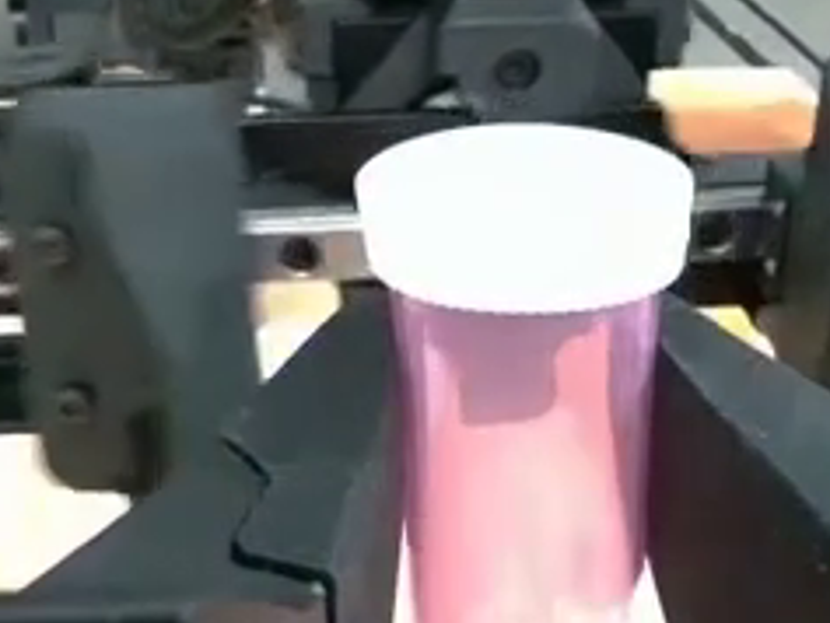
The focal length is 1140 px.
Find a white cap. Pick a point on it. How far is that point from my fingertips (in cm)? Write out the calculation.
Where the fingertips would meet: pixel (541, 351), depth ≈ 10.9 cm
White cap: pixel (527, 218), depth ≈ 8.2 cm
Ahead = object depth - fingertip depth = 8.2 - 10.9 = -2.7 cm
Right of the fingertips ≈ -0.4 cm
Down from the fingertips ≈ -1.4 cm
Straight-line distance = sqrt(ahead^2 + right^2 + down^2) = sqrt((-2.7)^2 + (-0.4)^2 + (-1.4)^2) = 3.1 cm
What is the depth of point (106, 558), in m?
0.061
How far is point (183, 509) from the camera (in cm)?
6.6
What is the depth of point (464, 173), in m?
0.090
